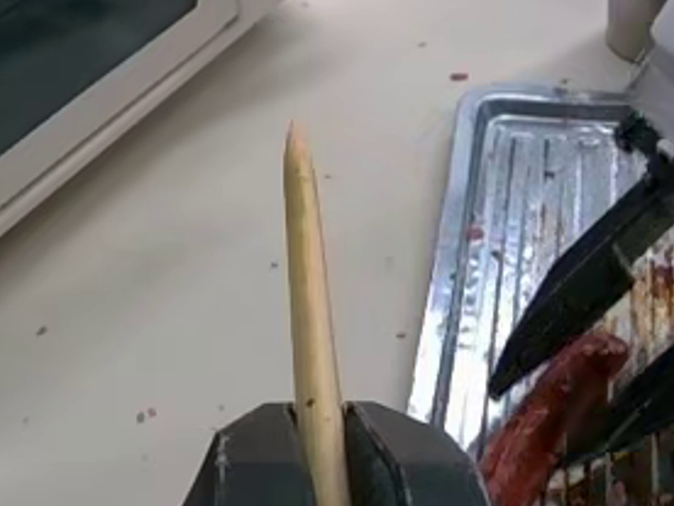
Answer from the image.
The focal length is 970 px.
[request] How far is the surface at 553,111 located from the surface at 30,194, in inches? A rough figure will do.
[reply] Approximately 8 in.
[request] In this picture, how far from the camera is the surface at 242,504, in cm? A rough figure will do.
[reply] Approximately 7 cm.
